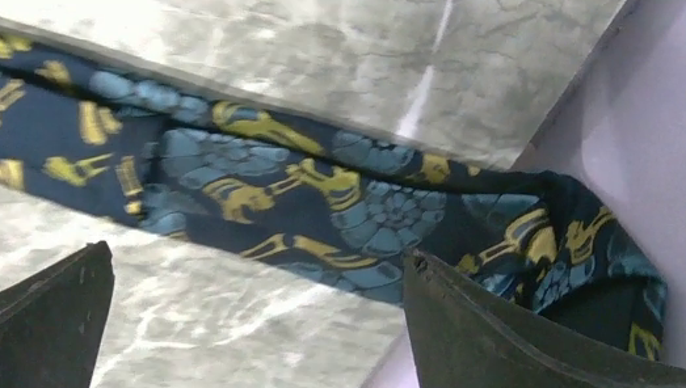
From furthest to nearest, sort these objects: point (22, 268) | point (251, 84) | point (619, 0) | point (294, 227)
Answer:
point (22, 268)
point (294, 227)
point (251, 84)
point (619, 0)

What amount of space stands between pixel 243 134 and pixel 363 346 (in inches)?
4.66

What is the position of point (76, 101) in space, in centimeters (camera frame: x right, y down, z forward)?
(-8.9, -3.1, 18.0)

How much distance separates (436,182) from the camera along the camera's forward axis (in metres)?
0.198

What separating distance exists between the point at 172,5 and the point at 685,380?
158mm

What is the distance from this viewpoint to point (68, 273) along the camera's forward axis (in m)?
0.115

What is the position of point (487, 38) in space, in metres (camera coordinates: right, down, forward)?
(0.042, -0.046, 0.172)

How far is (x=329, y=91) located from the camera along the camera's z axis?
18.5 centimetres

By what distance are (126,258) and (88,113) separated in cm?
7.8

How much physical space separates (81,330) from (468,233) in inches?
5.26

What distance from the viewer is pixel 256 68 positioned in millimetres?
181

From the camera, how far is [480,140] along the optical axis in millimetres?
192

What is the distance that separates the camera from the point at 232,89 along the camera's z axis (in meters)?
0.186

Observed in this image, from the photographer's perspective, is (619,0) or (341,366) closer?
(619,0)

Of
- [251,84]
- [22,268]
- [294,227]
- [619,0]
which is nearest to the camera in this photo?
[619,0]

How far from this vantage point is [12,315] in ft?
0.294

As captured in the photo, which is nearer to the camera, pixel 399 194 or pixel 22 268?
pixel 399 194

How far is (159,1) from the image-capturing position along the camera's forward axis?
0.558 ft

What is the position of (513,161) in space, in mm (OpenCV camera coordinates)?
(56, -11, 196)

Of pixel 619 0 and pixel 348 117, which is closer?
pixel 619 0

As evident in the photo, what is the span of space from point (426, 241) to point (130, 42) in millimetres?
122

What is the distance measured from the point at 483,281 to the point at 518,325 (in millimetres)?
127

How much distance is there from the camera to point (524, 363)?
0.080 metres
